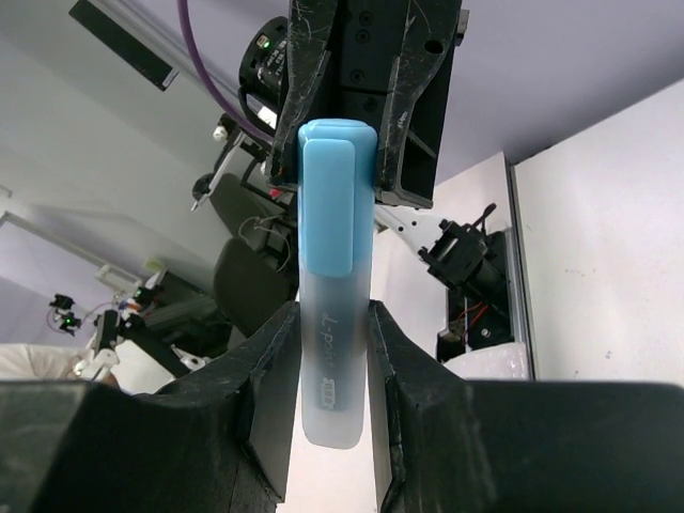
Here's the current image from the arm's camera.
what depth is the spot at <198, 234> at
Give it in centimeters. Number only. 287.8
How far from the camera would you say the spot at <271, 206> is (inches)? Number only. 116.4
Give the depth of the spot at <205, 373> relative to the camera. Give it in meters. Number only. 0.081
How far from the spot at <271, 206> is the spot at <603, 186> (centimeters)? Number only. 253.7
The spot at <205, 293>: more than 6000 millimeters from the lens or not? nope
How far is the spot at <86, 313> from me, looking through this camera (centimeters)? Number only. 284.5
